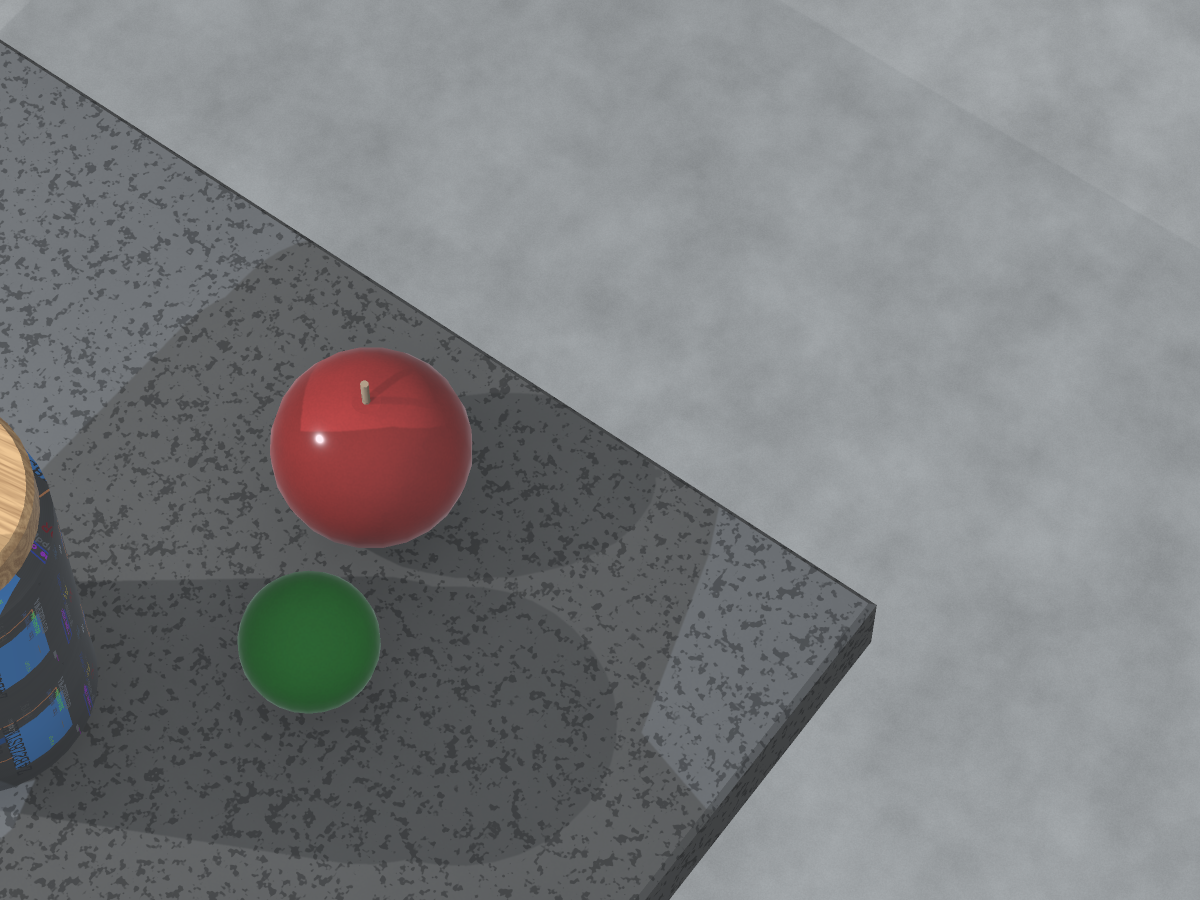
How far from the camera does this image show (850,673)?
74.11 inches

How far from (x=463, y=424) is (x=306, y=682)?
9.5cm

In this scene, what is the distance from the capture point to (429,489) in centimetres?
106.8

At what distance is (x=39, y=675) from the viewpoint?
1016 millimetres

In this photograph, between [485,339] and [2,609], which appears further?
[485,339]

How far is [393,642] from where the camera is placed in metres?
1.089

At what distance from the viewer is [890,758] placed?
1.858m

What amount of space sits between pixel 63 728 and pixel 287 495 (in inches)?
3.83

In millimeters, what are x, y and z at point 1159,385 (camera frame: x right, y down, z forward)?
(310, -36, 1969)

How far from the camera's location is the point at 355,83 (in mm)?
2067

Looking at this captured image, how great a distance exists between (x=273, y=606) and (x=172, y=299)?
0.471 ft

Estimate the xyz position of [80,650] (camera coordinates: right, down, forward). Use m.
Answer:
(-0.152, 0.059, 1.042)

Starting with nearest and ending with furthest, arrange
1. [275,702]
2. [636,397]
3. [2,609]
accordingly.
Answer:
[2,609] < [275,702] < [636,397]

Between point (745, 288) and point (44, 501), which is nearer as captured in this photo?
point (44, 501)

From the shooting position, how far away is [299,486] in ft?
3.508

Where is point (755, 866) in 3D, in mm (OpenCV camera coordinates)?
(80, 214, 1829)

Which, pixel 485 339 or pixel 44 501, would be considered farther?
pixel 485 339

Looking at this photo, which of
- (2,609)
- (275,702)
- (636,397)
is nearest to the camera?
(2,609)

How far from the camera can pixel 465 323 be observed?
1.988 metres

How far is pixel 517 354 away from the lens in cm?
197.8

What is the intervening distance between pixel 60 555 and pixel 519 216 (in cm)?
104.0

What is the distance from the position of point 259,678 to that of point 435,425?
0.303 feet

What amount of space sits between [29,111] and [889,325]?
878 mm
